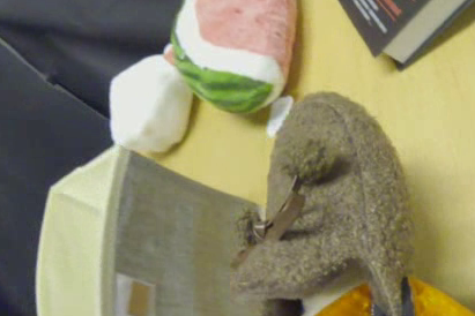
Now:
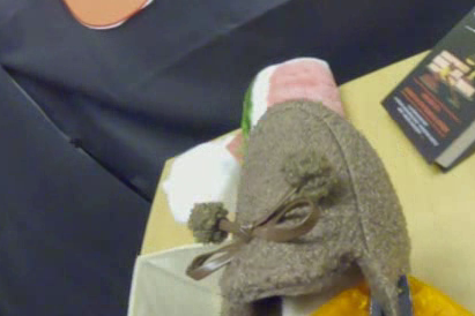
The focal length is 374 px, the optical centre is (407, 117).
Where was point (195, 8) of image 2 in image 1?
out of view
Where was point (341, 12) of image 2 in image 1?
out of view
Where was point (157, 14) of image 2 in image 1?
out of view
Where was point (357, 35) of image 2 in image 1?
out of view
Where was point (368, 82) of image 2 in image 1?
out of view
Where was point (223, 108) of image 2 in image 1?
hidden
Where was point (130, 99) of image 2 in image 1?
[97, 31]
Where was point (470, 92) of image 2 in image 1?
out of view
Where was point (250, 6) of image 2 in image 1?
out of view
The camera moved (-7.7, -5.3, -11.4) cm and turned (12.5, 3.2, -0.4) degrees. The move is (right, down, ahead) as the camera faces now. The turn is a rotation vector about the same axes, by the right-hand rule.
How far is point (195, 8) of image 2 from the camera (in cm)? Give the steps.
Same point in image 1: out of view, so can't triangulate
Estimated depth ≈ 64.4 cm
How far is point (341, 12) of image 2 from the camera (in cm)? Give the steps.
Same point in image 1: out of view, so can't triangulate
Estimated depth ≈ 71.7 cm
